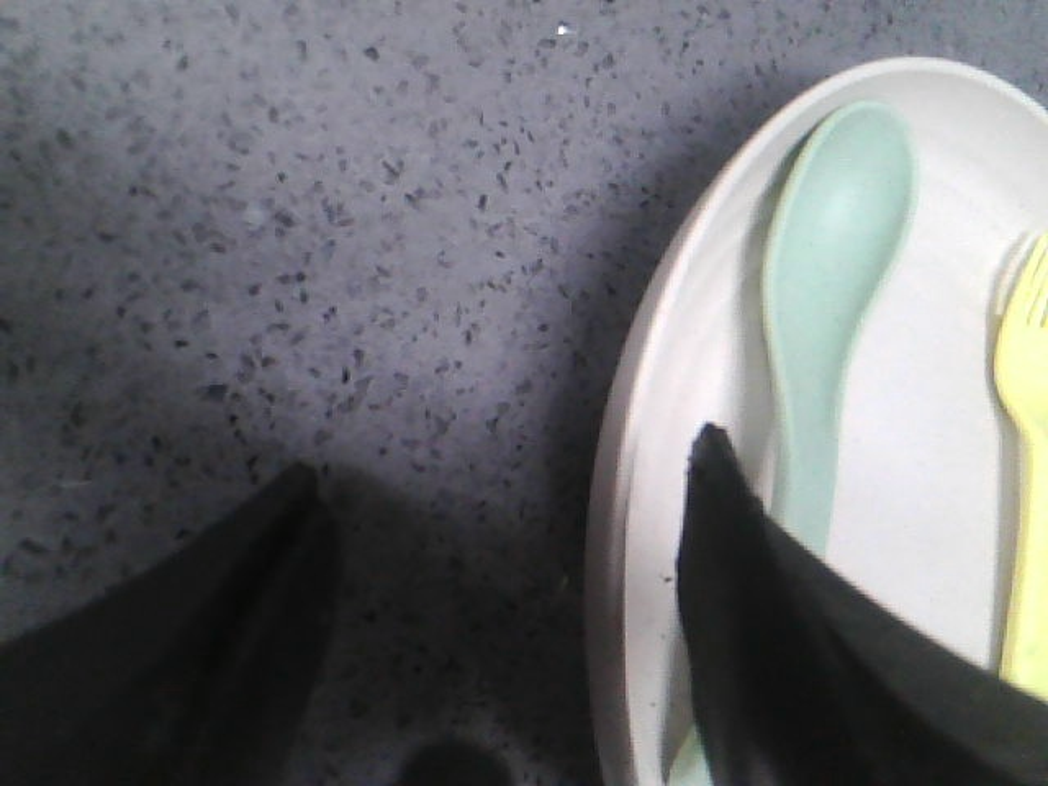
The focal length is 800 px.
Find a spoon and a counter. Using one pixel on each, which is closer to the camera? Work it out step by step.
Spoon: at (827, 311), depth ≈ 17.9 cm
Counter: at (295, 248), depth ≈ 13.5 cm
Comparison: 13.5 < 17.9
Closer to the camera: counter
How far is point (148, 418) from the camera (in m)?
0.120
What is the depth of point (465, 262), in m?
0.152
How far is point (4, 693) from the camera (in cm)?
6.5
